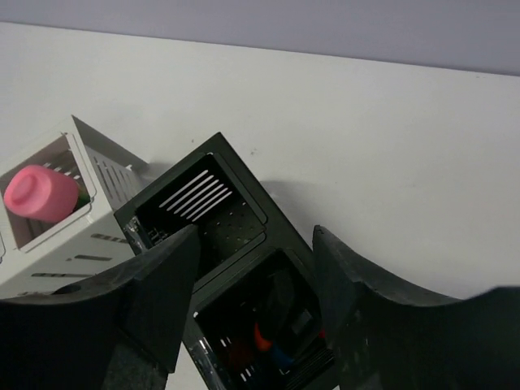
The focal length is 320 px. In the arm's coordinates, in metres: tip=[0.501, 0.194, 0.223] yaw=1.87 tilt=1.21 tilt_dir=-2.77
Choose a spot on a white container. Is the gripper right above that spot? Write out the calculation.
White container: at (44, 256)
Going straight down, the gripper lands at: (280, 254)
Error right in the picture: about -0.191 m
Error up in the picture: about 0.004 m
Picture right, in the arm's axes = (cos(yaw), sin(yaw)) = (cos(1.87), sin(1.87)) = (-0.295, 0.956)
Picture up, in the arm's axes = (-sin(yaw), cos(yaw)) = (-0.956, -0.295)
Move = error right * picture right + error up * picture up = -0.191 * (-0.295, 0.956) + 0.004 * (-0.956, -0.295) = (0.053, -0.184) m
Goal = tip + move = (0.501, 0.194) + (0.053, -0.184) = (0.554, 0.010) m
Length of the move = sqrt(0.053^2 + (-0.184)^2) = 0.191 m
Lined up (within 0.02 m)? 0.191 >= 0.02, so no
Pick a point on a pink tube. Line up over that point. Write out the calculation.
Pink tube: at (42, 194)
Going straight down, the gripper lands at: (280, 254)
Error right in the picture: about -0.181 m
Error up in the picture: about 0.047 m
Picture right, in the arm's axes = (cos(yaw), sin(yaw)) = (cos(1.87), sin(1.87)) = (-0.295, 0.956)
Picture up, in the arm's axes = (-sin(yaw), cos(yaw)) = (-0.956, -0.295)
Move = error right * picture right + error up * picture up = -0.181 * (-0.295, 0.956) + 0.047 * (-0.956, -0.295) = (0.008, -0.187) m
Goal = tip + move = (0.501, 0.194) + (0.008, -0.187) = (0.509, 0.007) m
Length of the move = sqrt(0.008^2 + (-0.187)^2) = 0.187 m
Lined up already (within 0.02 m)? 0.187 >= 0.02, so no
